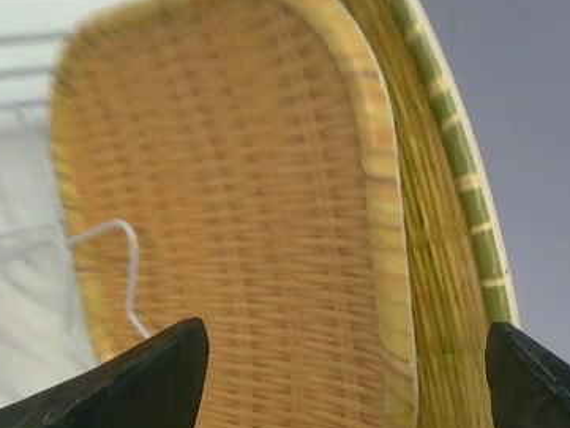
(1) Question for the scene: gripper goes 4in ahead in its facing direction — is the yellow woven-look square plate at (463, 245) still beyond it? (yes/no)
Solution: no
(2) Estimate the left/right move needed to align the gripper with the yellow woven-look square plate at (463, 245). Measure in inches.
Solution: right by 1.4in
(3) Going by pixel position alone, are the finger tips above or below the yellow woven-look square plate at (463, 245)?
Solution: below
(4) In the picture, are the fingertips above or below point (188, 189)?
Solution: below
